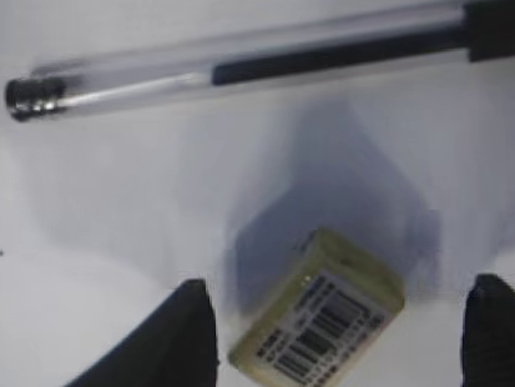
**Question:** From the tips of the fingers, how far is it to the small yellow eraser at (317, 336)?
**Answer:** My estimate: 0.009 m.

